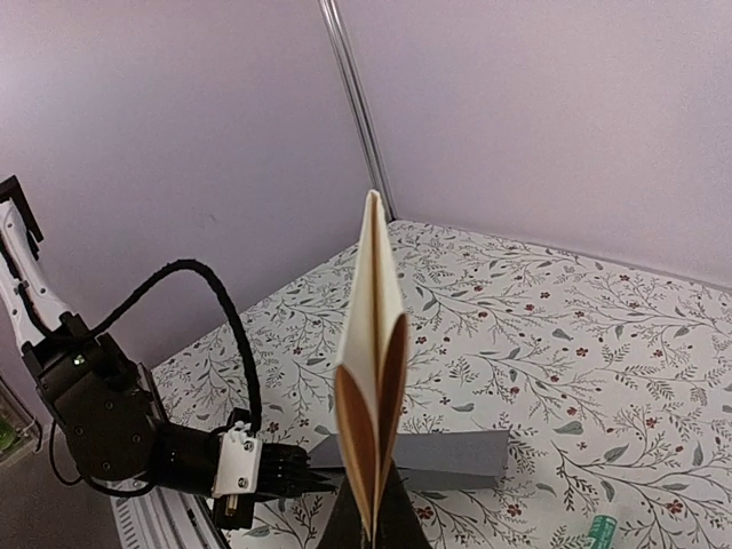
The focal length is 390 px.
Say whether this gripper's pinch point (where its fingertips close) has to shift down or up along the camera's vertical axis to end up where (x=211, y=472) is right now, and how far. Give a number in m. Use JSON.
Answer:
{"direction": "down", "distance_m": 0.103}

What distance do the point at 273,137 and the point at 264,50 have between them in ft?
0.671

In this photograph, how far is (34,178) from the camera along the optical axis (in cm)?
52.5

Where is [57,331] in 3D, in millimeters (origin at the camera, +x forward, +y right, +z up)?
(253, -259, -49)

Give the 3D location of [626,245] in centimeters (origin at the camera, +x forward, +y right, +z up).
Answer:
(57.9, 45.3, 4.7)

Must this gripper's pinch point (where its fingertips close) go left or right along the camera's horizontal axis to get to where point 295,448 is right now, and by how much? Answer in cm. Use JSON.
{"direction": "left", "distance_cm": 4.7}

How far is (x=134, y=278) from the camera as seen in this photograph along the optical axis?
69.6 cm

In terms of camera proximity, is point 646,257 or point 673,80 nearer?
point 673,80

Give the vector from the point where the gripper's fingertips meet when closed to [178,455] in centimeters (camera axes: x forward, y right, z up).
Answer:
(16.2, -14.7, -8.9)

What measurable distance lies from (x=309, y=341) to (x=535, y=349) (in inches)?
14.36

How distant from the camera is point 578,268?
2.003 feet

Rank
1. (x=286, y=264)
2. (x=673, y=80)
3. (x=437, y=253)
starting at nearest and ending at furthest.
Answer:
(x=673, y=80)
(x=437, y=253)
(x=286, y=264)

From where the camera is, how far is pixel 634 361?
0.406 metres

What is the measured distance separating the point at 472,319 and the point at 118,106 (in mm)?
749

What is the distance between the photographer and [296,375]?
1.902 ft

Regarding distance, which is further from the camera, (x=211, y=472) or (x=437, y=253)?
(x=437, y=253)

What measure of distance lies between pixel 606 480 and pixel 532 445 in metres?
0.093

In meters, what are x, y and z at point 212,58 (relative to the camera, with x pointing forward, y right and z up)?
(0.688, -0.324, 0.445)

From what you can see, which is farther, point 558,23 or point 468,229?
point 468,229

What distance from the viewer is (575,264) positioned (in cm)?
62.0

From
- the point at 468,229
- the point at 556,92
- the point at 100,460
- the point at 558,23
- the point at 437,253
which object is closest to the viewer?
the point at 100,460

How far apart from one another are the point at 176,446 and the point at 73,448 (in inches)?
3.40

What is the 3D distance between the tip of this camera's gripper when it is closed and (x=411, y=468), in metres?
0.254

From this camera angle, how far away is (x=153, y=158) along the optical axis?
2.201ft

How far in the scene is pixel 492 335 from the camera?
1.769 feet

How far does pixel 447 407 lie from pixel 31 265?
1.563ft

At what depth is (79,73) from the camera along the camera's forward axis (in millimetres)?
530
